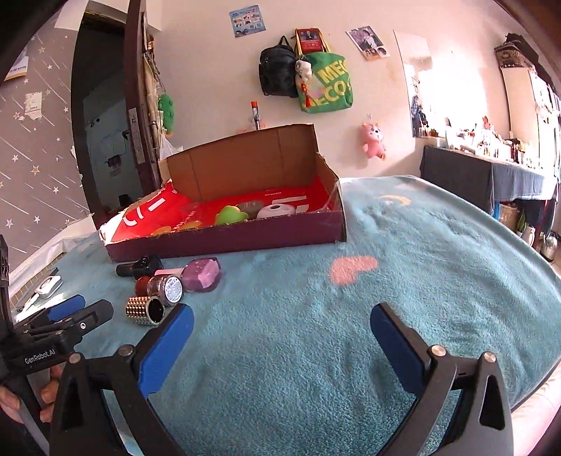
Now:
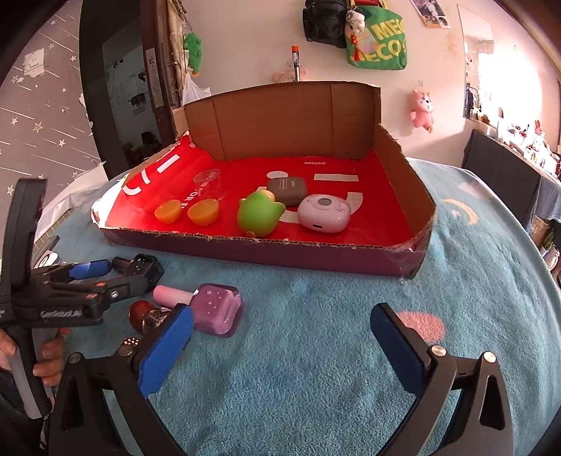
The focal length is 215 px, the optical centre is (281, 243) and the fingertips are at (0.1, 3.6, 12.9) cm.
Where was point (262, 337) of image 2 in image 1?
[235, 286]
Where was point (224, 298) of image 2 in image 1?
[207, 263]
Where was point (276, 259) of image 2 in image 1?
[242, 243]
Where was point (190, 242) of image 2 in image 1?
[182, 239]
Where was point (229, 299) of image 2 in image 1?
[211, 262]
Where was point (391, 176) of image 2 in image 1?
[325, 185]
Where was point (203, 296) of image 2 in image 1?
[192, 266]
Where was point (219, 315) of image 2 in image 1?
[203, 272]
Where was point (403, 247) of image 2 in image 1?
[322, 209]
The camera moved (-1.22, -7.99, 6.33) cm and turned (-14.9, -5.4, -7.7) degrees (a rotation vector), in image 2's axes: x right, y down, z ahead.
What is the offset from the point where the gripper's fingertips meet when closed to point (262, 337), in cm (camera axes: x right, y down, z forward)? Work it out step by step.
Same point in image 1: (235, 286)
Lens distortion: small
Corrected for the turn = (235, 286) rotated by (14.9, 5.4, 7.7) degrees = (255, 224)
Disparity in y = 224 - 337 = -113 px
Pixels from centre = 224 - 243 = -19 px
Depth = (focal length * move down - pixels from centre * move ahead) / disparity = (215 * (-7.99) - (-19) * 6.33) / (-113) = (-1717.85 - (-120.27)) / (-113) = -1597.58 / (-113) = 14.1 cm
Right of the camera ≈ -1.3 cm
Down from the camera ≈ 6.7 cm
From the fingertips = (right, down, depth) - fingertips = (-1.3, 6.7, 14.1) - (0.1, 3.6, 12.9) = (-1.4, 3.1, 1.2) cm
Between the fingers? no
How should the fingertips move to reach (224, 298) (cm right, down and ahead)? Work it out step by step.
Same point in image 1: (207, 263)
Lens distortion: small
Corrected for the turn = (207, 263) rotated by (14.9, 5.4, 7.7) degrees = (230, 198)
Disparity in y = 198 - 298 = -100 px
Pixels from centre = 198 - 243 = -45 px
Depth = (focal length * move down - pixels from centre * move ahead) / disparity = (215 * (-7.99) - (-45) * 6.33) / (-100) = (-1717.85 - (-284.85)) / (-100) = -1433 / (-100) = 14.3 cm
Right of the camera ≈ -4.0 cm
Down from the camera ≈ 3.9 cm
From the fingertips = (right, down, depth) - fingertips = (-4.0, 3.9, 14.3) - (0.1, 3.6, 12.9) = (-4.1, 0.3, 1.4) cm
Between the fingers? maybe
